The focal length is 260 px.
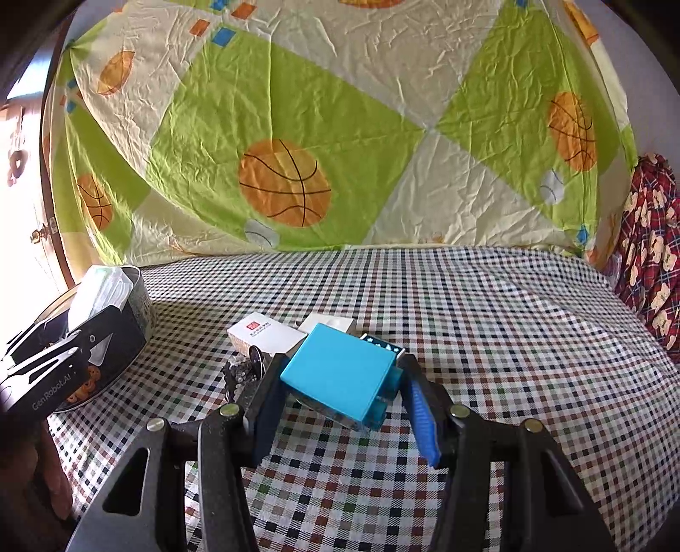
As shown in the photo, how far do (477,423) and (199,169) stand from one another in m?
0.498

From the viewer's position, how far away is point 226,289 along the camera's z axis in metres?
0.366

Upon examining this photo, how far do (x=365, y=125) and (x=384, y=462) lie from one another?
1.346ft

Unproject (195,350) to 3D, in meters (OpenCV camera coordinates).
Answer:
(-0.160, 0.063, 0.246)

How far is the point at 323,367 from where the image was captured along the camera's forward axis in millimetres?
98

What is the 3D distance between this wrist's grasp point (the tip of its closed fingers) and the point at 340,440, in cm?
7.1

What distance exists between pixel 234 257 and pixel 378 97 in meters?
0.380

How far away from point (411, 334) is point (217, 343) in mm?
204

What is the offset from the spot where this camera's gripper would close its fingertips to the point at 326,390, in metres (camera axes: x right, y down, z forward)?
(-0.007, 0.000, -0.037)

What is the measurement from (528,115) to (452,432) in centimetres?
49.3

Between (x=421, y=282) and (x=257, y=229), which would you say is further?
(x=257, y=229)

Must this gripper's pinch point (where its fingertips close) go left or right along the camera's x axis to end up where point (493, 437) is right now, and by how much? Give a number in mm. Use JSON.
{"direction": "right", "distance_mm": 46}

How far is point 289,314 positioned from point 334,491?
0.678ft

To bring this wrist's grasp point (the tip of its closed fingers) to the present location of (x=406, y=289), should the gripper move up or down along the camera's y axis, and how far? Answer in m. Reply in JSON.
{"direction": "up", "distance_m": 0.040}

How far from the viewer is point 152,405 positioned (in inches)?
6.91

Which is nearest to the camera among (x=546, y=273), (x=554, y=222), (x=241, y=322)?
(x=241, y=322)

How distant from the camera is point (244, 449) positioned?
62 millimetres

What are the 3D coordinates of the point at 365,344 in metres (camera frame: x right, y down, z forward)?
(0.009, 0.021, 0.104)

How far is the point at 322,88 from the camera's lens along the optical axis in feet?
0.999

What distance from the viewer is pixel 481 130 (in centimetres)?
31.5

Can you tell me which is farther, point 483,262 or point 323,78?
point 483,262

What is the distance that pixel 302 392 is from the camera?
92mm

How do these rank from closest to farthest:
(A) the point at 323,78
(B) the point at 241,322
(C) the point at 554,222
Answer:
(B) the point at 241,322 < (A) the point at 323,78 < (C) the point at 554,222

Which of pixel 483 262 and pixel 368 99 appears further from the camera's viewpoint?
pixel 483 262

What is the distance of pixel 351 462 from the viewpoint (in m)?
0.142

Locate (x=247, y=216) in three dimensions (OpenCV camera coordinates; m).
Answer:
(-0.171, -0.136, 0.434)

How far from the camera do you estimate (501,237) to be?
0.398m
